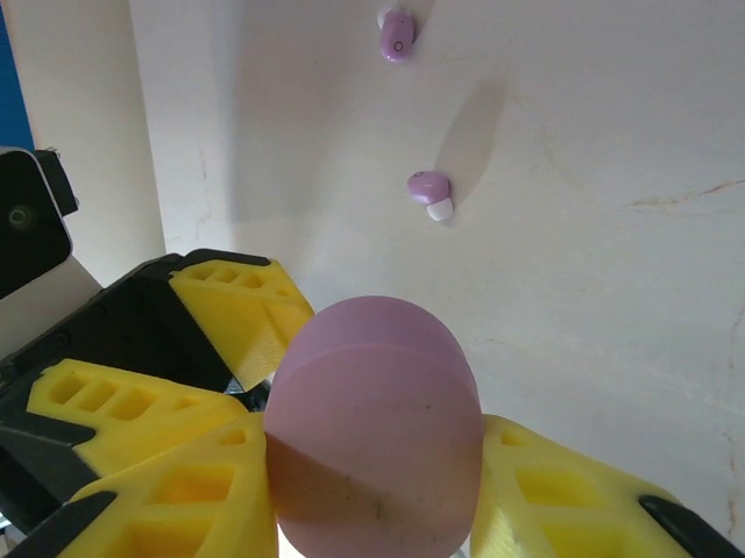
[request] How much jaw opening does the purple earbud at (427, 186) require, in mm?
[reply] Probably around 16 mm.
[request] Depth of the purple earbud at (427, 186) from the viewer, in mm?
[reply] 213 mm from the camera.
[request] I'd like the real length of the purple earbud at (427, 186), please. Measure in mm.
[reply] It comes to about 25 mm.
